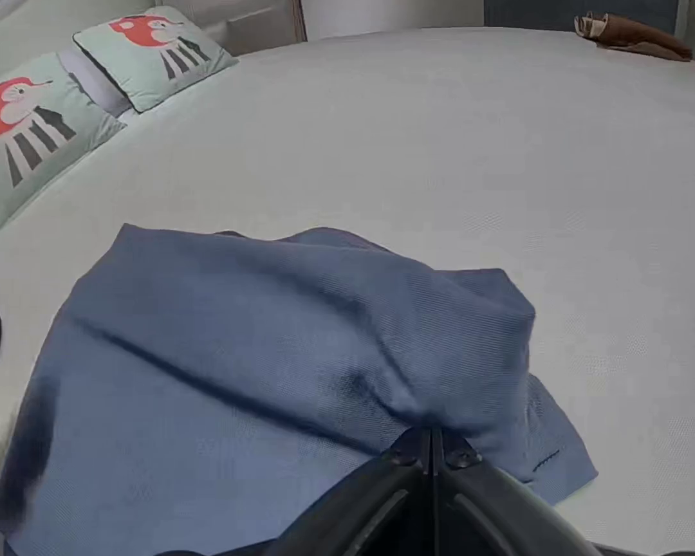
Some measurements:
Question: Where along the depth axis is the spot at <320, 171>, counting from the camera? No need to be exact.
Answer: Looks like 29 cm.

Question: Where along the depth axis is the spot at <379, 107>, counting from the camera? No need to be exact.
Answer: Looks like 39 cm.

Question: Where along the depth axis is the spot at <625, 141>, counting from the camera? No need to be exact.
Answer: Looks like 25 cm.

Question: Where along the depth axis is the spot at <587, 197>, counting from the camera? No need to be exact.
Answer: Looks like 20 cm.

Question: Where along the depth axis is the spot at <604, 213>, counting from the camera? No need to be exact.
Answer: Looks like 19 cm.

